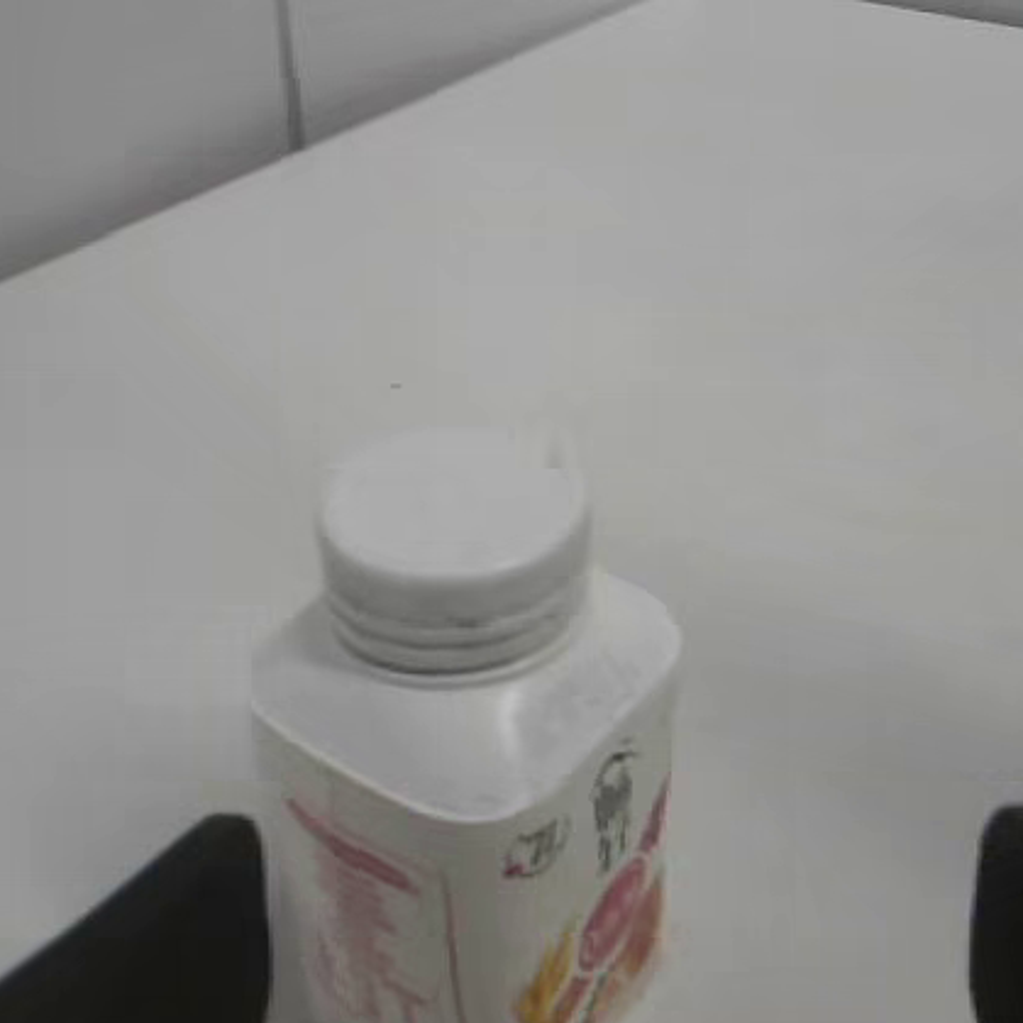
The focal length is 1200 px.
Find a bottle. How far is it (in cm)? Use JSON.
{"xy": [484, 875], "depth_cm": 17.4}
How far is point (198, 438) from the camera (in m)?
0.380
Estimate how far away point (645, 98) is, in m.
0.618
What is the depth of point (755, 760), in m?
0.277
